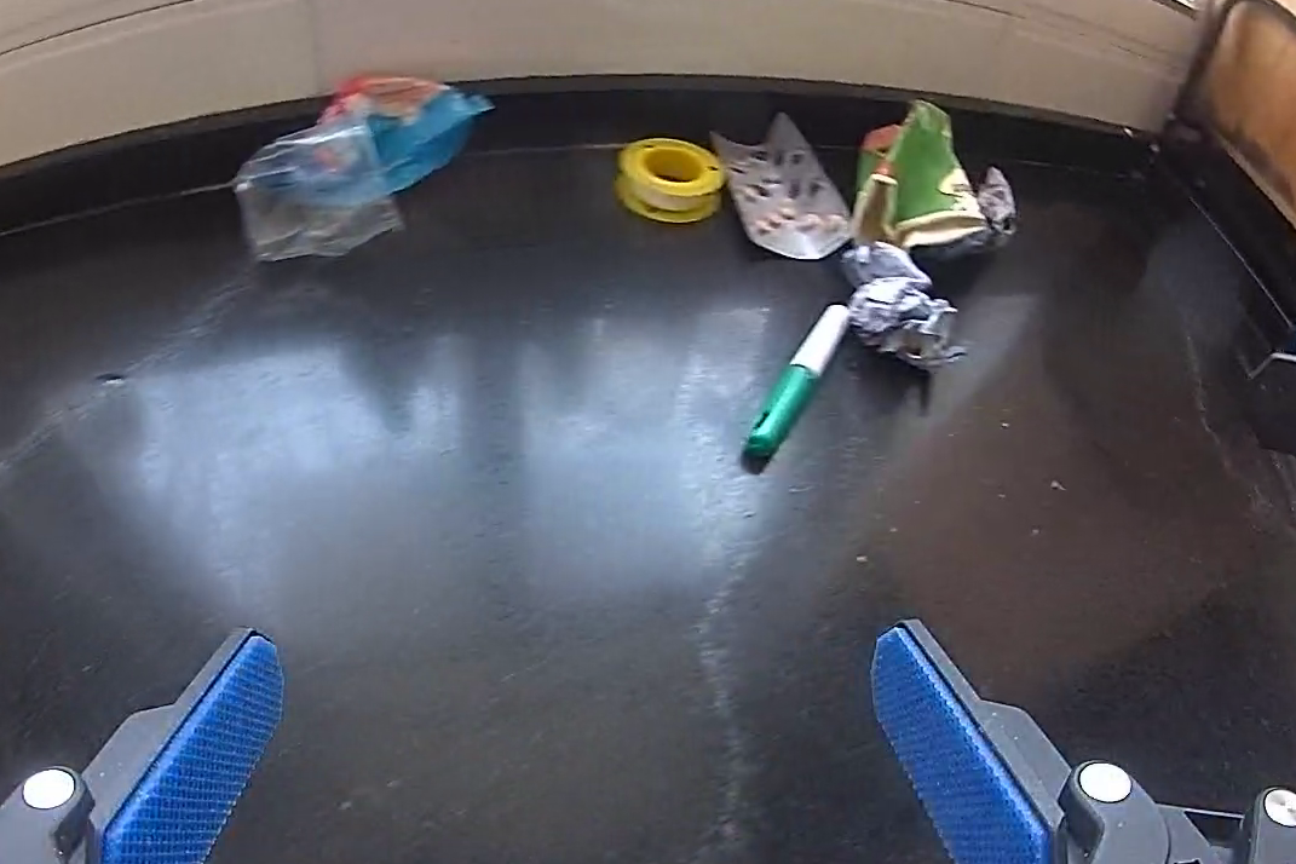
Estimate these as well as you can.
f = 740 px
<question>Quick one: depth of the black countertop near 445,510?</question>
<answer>273 mm</answer>
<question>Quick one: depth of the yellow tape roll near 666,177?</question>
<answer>401 mm</answer>
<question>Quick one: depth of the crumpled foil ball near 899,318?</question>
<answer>315 mm</answer>
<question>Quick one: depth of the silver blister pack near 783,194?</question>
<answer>406 mm</answer>
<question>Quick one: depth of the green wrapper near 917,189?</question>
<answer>357 mm</answer>
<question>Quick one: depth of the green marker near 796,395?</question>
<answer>300 mm</answer>
